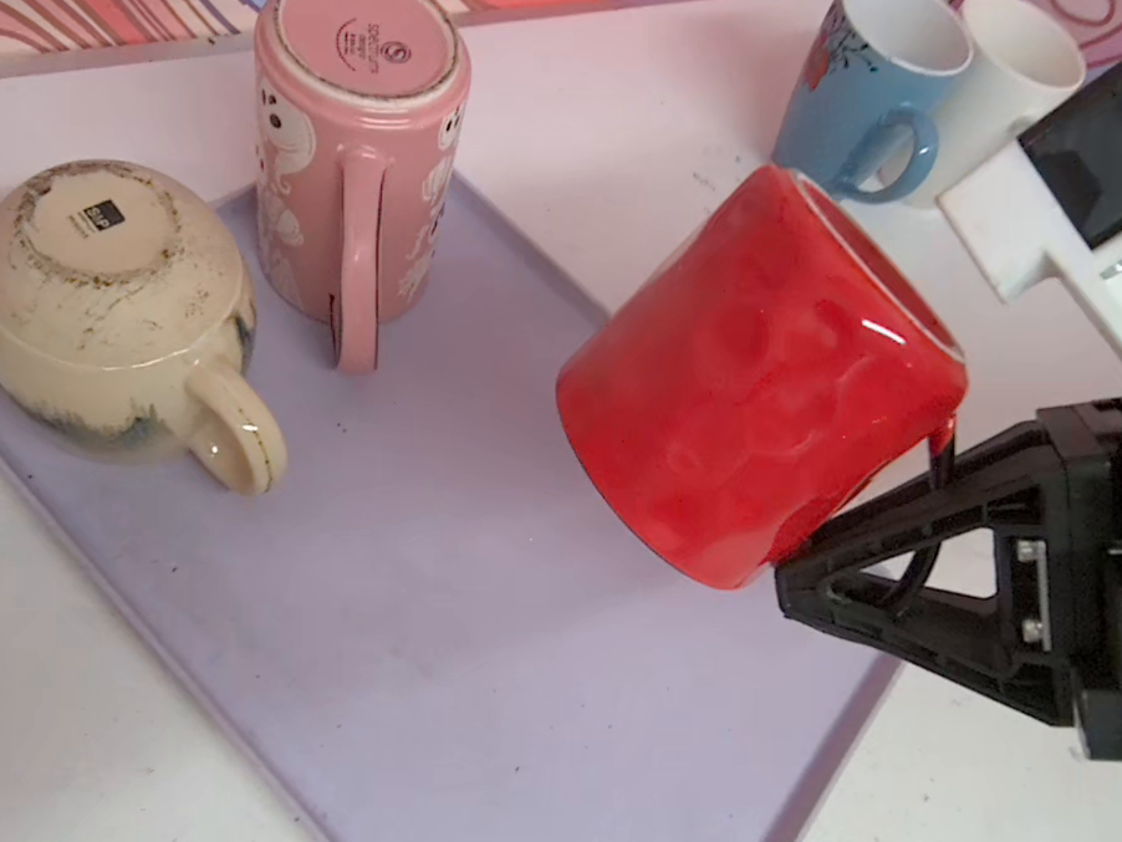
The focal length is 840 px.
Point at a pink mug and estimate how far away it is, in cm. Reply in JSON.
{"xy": [358, 159], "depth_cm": 32.2}
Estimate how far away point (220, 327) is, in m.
0.31
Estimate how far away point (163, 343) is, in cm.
29.6
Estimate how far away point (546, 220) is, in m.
0.48
